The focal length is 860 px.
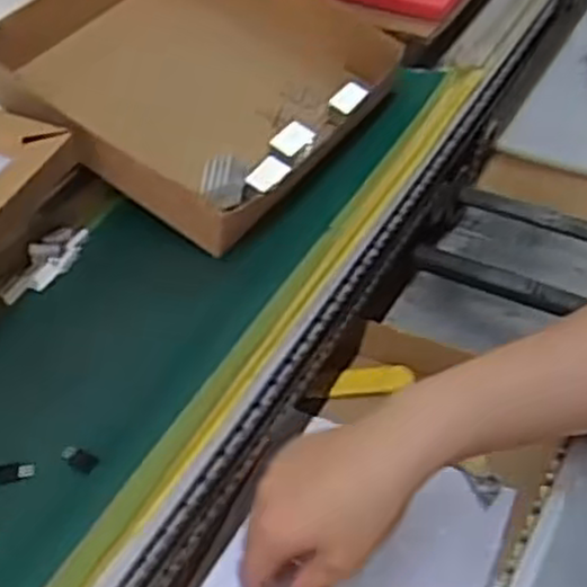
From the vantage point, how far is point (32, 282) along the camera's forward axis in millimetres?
566

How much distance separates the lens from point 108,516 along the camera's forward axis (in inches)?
16.78

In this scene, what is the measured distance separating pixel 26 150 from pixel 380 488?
29.0 centimetres

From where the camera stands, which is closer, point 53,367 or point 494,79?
point 53,367

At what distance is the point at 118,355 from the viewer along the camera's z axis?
1.709ft

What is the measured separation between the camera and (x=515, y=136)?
3.175ft

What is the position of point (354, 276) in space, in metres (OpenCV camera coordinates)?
(0.040, -0.011, 0.574)

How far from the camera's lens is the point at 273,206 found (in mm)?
579

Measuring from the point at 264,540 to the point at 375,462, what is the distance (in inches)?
2.85

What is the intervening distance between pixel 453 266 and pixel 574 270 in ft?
0.370

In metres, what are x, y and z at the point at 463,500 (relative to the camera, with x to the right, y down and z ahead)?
(0.111, 0.135, 0.555)

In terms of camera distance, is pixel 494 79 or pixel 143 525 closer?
pixel 143 525

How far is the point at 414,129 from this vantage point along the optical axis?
0.657m

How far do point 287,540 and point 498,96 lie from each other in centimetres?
45.1

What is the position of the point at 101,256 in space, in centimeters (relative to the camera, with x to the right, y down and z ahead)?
(-12.9, -2.5, 57.8)

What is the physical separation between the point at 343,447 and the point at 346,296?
0.146 m

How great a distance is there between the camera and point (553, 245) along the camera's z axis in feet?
2.406

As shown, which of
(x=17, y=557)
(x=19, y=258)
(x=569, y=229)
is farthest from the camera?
(x=569, y=229)

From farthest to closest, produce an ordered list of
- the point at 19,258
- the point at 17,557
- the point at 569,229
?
the point at 569,229, the point at 19,258, the point at 17,557

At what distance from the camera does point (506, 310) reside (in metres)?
0.681

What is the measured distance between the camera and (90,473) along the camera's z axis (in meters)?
0.457

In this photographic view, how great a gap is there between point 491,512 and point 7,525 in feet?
0.986
